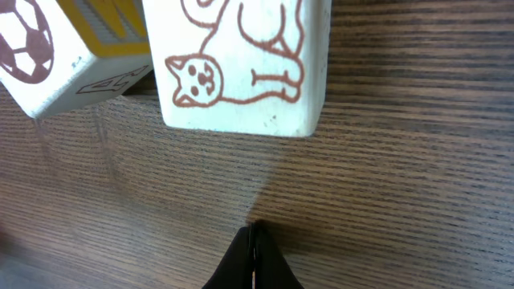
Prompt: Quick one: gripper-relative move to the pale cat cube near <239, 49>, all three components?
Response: Left by 0.2 centimetres, up by 6.7 centimetres, back by 2.7 centimetres

